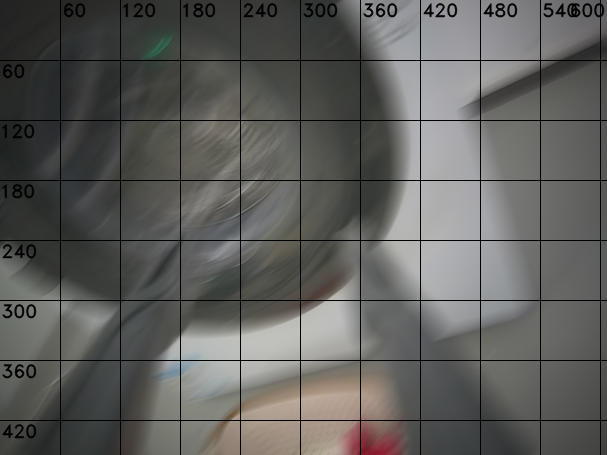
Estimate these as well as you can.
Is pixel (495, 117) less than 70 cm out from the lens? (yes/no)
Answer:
no
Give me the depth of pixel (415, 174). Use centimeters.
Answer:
41.0 cm
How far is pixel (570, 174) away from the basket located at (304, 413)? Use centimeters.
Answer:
66.2 cm
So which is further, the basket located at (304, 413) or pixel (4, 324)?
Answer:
pixel (4, 324)
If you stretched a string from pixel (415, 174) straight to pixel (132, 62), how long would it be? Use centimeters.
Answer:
31.8 cm
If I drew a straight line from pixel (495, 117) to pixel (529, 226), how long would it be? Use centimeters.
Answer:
38.9 cm
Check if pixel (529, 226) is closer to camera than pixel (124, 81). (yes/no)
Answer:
no
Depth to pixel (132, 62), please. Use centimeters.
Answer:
35.0 cm
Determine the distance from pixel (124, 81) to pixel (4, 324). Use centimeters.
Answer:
119.1 cm
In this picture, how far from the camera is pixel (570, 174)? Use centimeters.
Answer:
74.5 cm
